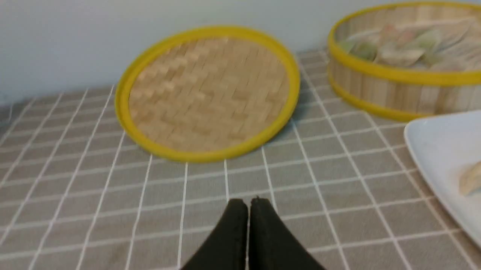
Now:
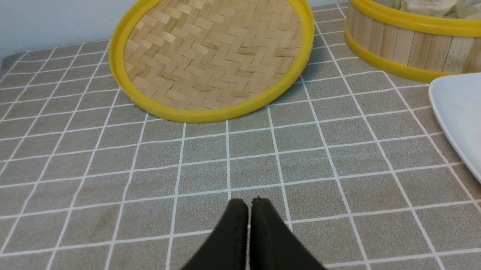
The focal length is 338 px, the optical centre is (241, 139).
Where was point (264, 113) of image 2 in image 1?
[259, 153]
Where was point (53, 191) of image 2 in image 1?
[67, 230]
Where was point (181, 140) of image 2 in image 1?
[183, 179]
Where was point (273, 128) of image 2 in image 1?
[268, 167]
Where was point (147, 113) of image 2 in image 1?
[151, 155]
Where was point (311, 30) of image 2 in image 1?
[297, 79]
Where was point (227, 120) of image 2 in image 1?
[225, 160]
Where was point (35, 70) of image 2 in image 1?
[44, 115]
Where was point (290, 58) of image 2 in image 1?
[280, 103]
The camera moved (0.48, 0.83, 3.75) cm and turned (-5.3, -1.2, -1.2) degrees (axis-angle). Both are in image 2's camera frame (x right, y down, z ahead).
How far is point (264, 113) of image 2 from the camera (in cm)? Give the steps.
In image 1: (259, 153)
Lens distortion: small
Without the rotation = (259, 153) rotated by (5.3, 1.2, 1.2) degrees = (266, 122)
Parallax in y = 122 - 113 = 9 px, too small to triangulate
Depth by eye ≈ 37.4 cm
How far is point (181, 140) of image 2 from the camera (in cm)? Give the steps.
In image 1: (183, 179)
Lens distortion: small
Without the rotation = (183, 179) rotated by (5.3, 1.2, 1.2) degrees = (190, 146)
Parallax in x = 190 - 181 = 9 px, too small to triangulate
Depth by eye ≈ 35.7 cm
